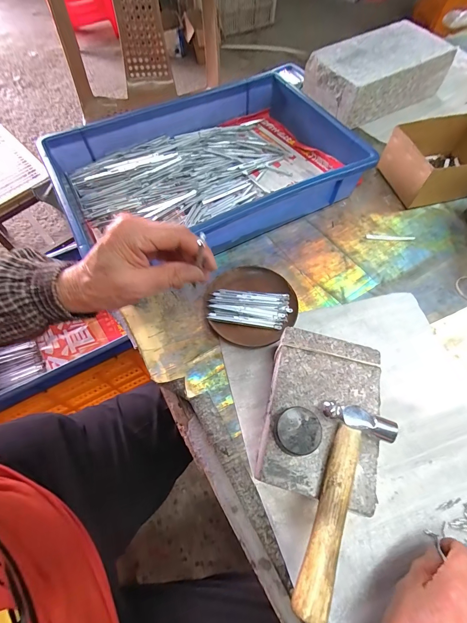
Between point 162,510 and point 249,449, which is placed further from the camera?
point 162,510

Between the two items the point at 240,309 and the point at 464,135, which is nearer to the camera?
the point at 240,309

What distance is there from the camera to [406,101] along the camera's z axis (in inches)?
23.11

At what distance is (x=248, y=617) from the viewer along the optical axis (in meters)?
0.328

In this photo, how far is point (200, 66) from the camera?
157.0cm

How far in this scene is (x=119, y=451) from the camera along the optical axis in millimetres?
390

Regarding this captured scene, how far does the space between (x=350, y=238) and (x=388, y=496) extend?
0.334m

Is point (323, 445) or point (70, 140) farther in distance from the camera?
point (70, 140)

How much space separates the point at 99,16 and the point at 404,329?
1.927 metres

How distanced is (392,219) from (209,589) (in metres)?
0.554

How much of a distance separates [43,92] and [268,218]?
1.965 metres

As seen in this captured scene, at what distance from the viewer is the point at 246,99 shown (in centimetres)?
54.5

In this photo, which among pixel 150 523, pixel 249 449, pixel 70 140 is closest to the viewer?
pixel 249 449

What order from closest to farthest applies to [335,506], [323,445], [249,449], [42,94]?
[335,506], [323,445], [249,449], [42,94]

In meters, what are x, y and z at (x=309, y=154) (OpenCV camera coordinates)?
(0.134, -0.278, 0.534)

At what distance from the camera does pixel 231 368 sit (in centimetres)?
36.0

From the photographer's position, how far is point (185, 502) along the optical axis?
765 millimetres

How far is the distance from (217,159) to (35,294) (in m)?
0.384

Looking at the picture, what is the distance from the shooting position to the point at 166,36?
139.6 cm

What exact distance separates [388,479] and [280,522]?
11.9 cm

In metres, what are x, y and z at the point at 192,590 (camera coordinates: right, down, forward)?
(-0.047, 0.323, 0.350)

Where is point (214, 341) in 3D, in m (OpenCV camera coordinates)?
(-0.024, 0.037, 0.378)

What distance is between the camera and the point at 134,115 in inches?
18.87
